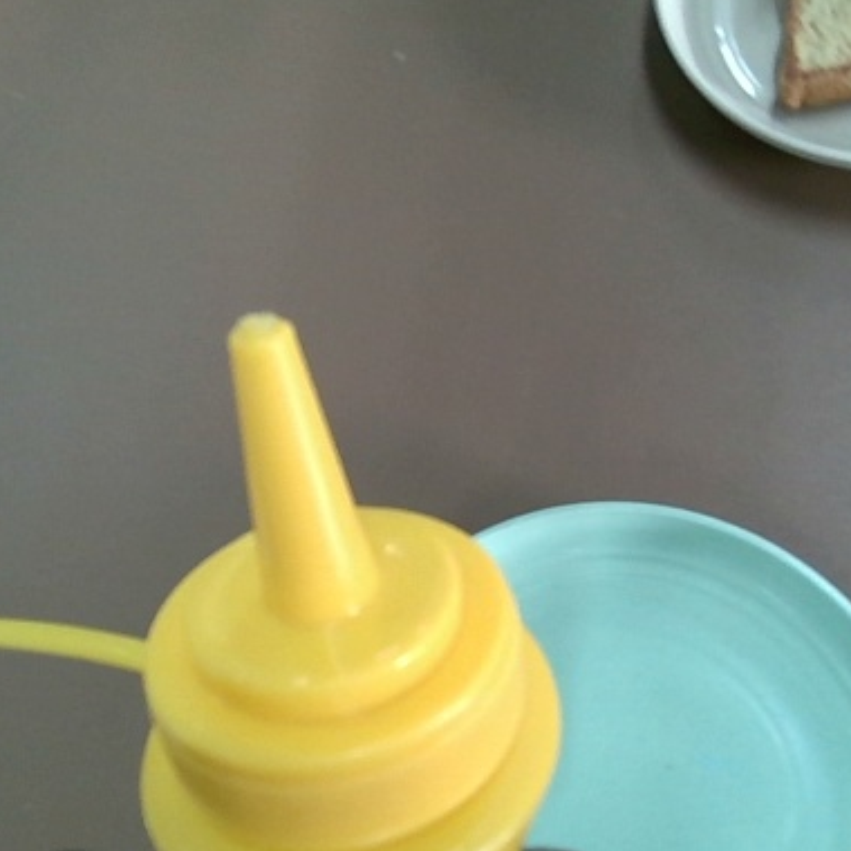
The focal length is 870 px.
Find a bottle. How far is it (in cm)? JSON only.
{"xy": [352, 749], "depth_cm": 7.7}
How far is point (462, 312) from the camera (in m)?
0.353
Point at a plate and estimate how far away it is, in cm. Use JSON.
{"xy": [751, 737], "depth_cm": 27.7}
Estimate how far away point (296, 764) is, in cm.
7.7
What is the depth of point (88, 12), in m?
0.459
